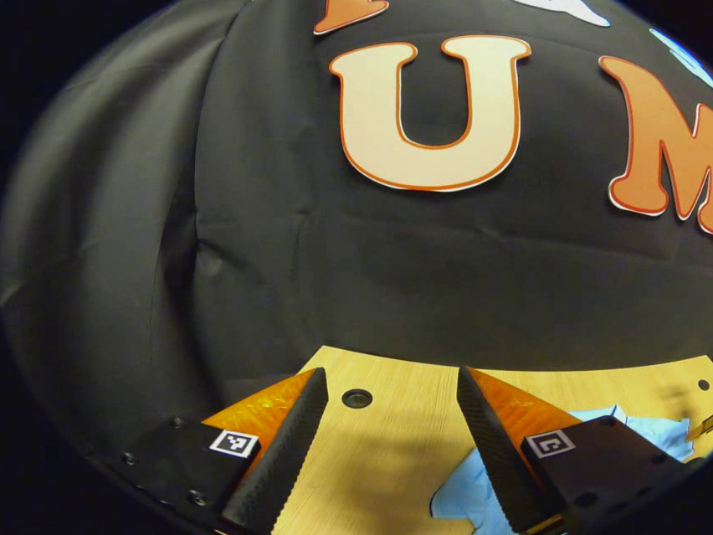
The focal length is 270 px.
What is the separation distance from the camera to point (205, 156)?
17.28 inches

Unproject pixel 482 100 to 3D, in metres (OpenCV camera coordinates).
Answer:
(0.167, -0.272, 0.276)

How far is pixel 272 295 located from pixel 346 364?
0.704 feet

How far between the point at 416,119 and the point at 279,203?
0.967 ft

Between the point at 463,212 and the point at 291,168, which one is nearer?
the point at 463,212

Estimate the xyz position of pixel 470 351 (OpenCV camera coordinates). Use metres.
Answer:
(0.202, 0.173, 0.428)

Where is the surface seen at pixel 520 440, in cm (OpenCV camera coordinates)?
(5.7, 7.4, 6.5)

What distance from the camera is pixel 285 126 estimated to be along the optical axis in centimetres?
44.1

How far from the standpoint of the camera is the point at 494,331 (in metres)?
0.394

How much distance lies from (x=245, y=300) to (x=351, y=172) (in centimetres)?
35.0

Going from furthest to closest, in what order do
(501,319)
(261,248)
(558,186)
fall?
(261,248)
(501,319)
(558,186)

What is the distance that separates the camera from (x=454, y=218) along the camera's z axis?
1.180 ft

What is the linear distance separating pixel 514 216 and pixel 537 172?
0.081 metres

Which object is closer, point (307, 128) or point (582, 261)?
point (582, 261)

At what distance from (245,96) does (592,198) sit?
26.02 inches

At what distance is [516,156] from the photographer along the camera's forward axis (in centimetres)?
28.4

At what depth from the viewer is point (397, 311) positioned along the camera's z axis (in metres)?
0.460

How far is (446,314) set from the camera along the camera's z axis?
42.2cm

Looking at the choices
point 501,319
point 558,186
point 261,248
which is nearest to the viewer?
point 558,186

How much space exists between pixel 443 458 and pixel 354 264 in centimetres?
38.0

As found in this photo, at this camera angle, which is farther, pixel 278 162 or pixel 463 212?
pixel 278 162

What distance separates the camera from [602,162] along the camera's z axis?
0.714ft

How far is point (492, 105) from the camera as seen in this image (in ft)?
0.891
